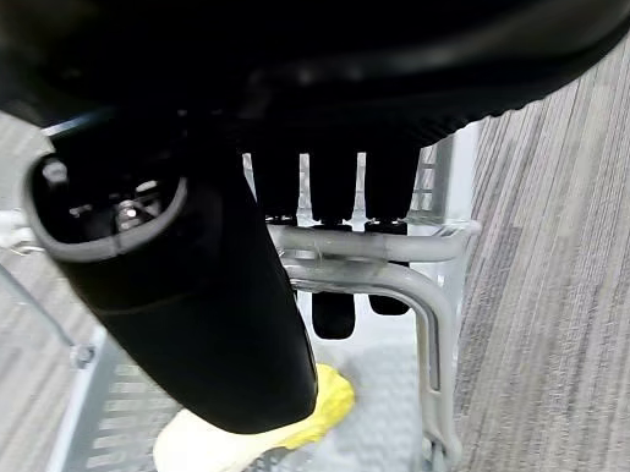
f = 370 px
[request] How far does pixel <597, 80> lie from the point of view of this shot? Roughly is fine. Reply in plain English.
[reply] Pixel <597, 80> sits about 747 mm away.
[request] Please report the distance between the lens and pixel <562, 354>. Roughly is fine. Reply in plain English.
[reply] Close to 539 mm.
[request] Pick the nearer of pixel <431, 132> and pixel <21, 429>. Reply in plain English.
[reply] Pixel <431, 132>.
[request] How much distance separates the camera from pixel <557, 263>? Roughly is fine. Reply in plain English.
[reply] Around 603 mm.
